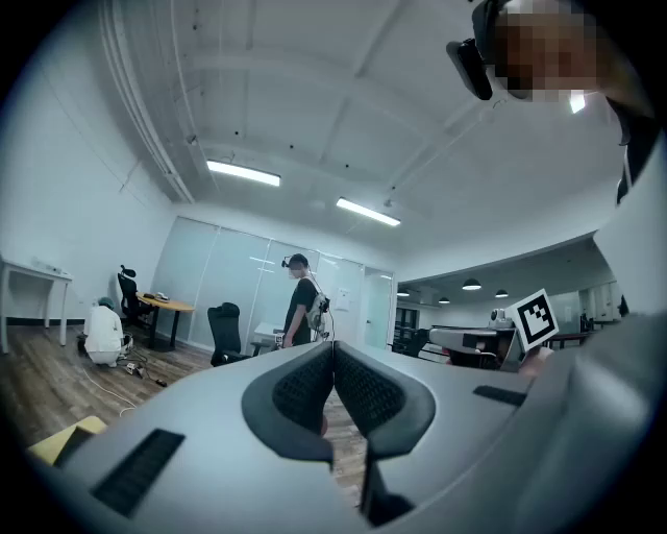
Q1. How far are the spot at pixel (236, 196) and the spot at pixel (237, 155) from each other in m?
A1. roughly 0.92 m

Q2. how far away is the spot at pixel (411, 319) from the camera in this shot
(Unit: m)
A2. roughly 5.42 m

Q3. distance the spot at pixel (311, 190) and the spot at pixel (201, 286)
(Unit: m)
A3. roughly 3.11 m

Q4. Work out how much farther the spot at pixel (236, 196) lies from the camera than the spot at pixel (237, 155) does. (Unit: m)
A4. roughly 0.51 m

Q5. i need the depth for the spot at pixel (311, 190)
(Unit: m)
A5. roughly 3.49 m

